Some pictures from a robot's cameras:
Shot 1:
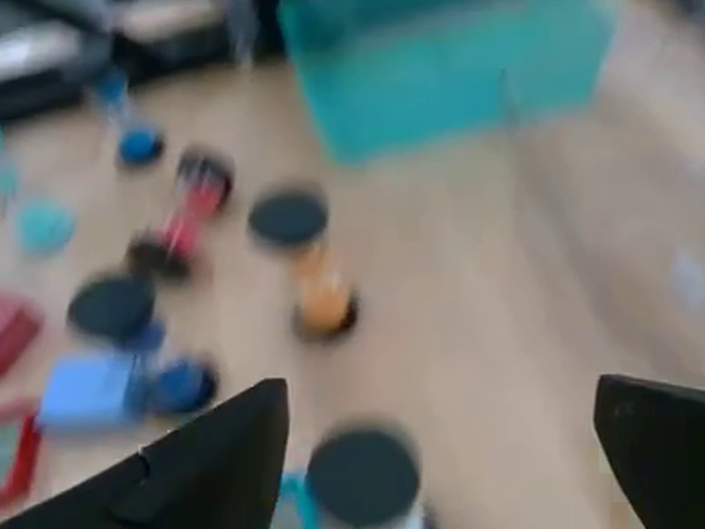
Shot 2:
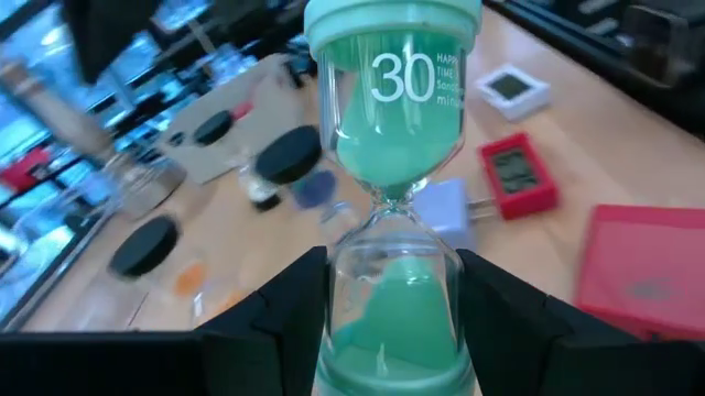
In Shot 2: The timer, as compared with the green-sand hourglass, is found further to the right in the image.
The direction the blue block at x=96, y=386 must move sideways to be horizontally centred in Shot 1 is right.
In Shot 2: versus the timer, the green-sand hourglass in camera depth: closer
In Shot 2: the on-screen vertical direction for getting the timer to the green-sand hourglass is up
